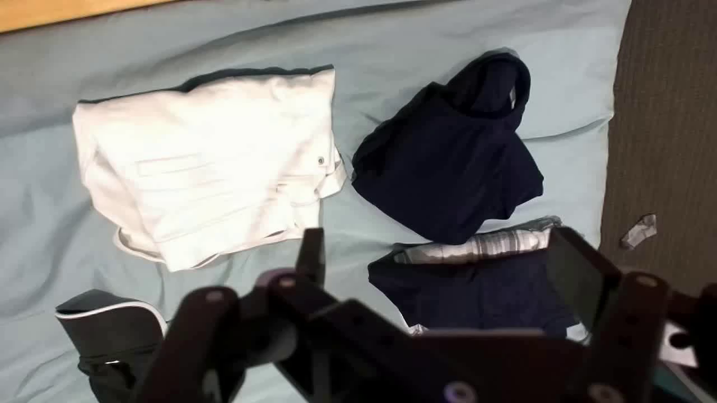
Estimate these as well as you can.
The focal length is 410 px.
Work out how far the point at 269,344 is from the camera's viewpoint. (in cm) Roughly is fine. approx. 11 centimetres
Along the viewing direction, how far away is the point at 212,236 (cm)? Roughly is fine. approx. 46 centimetres
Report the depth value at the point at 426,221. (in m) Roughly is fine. approx. 0.52 metres
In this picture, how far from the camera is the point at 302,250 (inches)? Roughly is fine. approx. 5 inches
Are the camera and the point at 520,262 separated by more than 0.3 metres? yes
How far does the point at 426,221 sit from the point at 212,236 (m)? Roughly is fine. approx. 0.26 metres
